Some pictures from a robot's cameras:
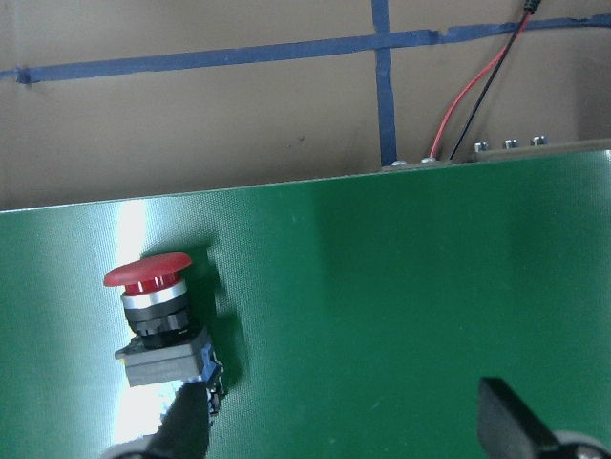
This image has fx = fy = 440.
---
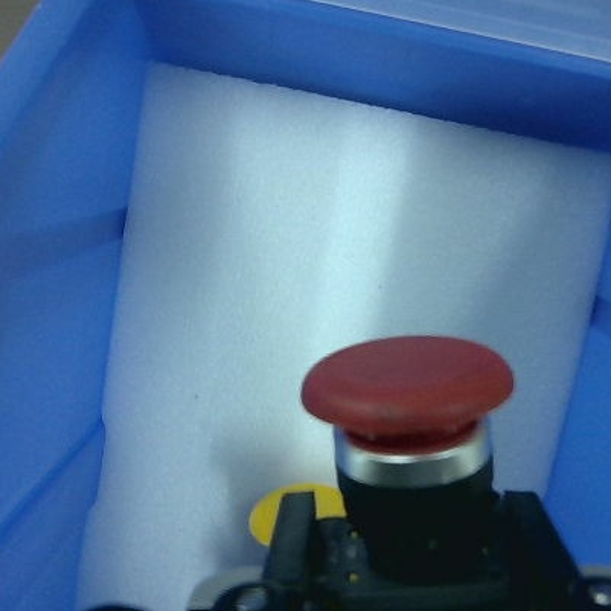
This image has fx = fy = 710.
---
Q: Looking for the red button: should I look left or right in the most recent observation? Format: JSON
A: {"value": "right"}
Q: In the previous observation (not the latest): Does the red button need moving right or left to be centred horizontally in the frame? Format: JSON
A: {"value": "right"}
